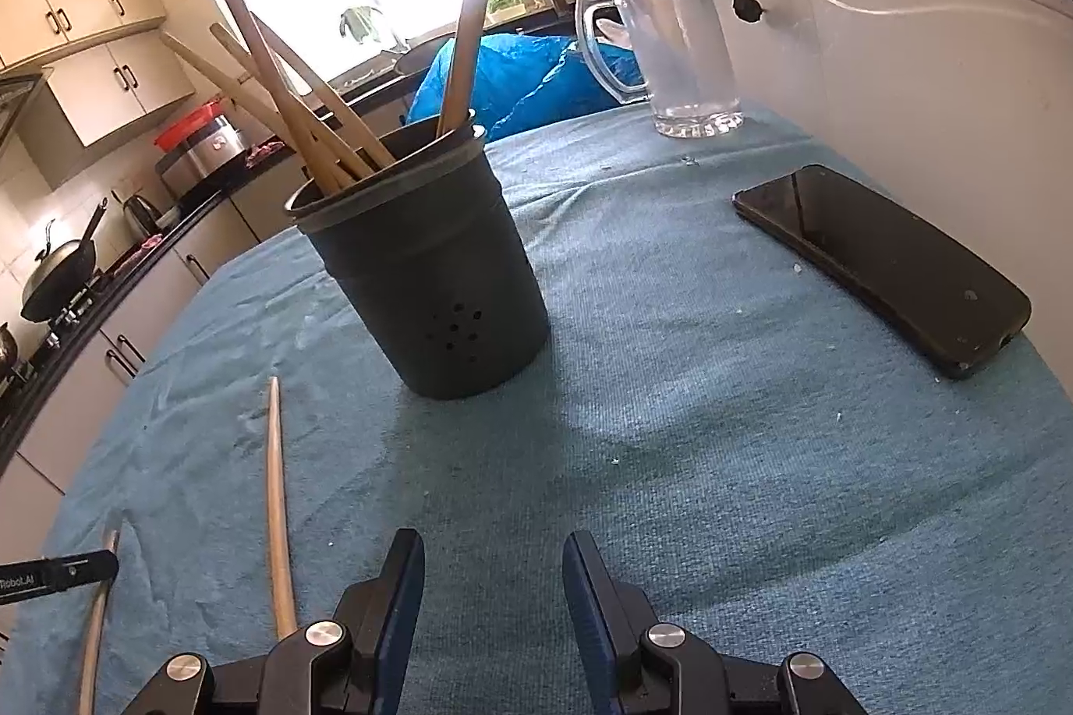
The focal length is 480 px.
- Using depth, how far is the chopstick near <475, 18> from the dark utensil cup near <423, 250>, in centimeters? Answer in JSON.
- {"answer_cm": 8.9}
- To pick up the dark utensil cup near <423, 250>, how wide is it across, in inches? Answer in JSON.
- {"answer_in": 2.7}
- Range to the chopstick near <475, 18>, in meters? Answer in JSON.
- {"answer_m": 0.123}
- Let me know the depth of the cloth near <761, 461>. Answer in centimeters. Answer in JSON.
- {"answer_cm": 13.0}
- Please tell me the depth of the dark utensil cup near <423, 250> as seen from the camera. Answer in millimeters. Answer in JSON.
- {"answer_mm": 152}
